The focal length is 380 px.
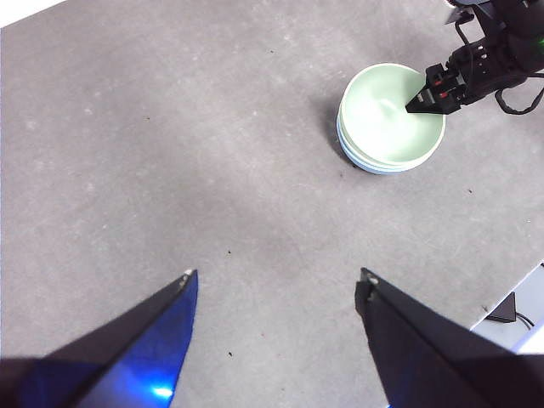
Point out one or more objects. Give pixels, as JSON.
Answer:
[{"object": "cable", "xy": [529, 320]}]

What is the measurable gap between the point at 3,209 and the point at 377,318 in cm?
56.4

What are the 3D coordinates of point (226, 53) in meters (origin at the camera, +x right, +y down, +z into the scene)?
(-0.085, -0.247, 0.634)

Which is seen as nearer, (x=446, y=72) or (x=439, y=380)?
(x=439, y=380)

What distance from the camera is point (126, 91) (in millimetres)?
596

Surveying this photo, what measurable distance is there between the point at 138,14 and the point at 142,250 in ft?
1.362

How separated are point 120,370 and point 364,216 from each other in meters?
0.477

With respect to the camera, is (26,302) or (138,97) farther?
(138,97)

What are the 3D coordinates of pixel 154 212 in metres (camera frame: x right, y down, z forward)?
(-0.167, 0.010, 0.522)

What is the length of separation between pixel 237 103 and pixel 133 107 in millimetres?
156

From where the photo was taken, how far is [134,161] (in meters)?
0.551

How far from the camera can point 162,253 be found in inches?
19.67

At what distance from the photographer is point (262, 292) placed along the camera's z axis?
48.5cm

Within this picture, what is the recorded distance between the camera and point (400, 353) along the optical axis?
0.319 ft

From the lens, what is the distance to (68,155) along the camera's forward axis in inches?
21.63

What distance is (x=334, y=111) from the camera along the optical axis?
597 mm

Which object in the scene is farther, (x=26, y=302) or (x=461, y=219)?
(x=461, y=219)

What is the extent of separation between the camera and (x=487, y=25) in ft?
1.383
